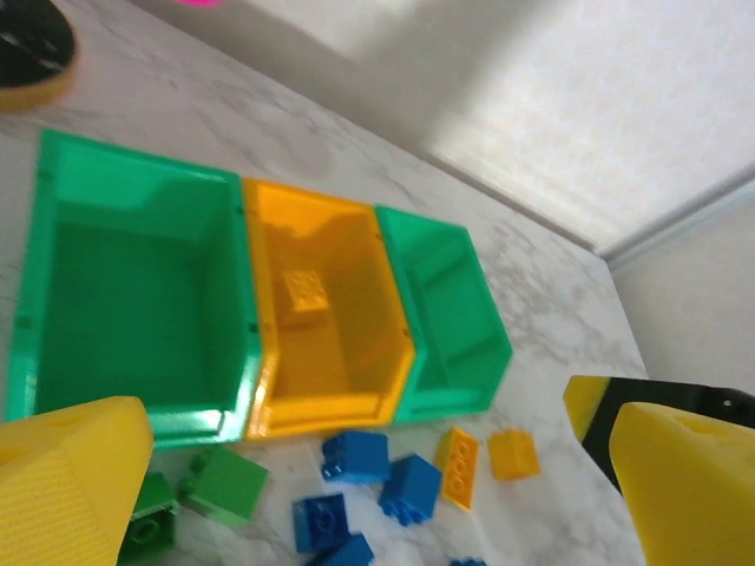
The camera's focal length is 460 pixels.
Is the horizontal gap from the yellow brick near (512,447) to the left edge bigger than half the image width? yes
Would the yellow brick near (512,447) sit on the left once the photo is rotated through 180 degrees? yes
Compared with the left side of the image, does the right side show more or less of the green brick near (224,486)? less
Pushing the green brick near (224,486) from its right side in the image, would it travel toward the middle or the edge of the photo? the edge
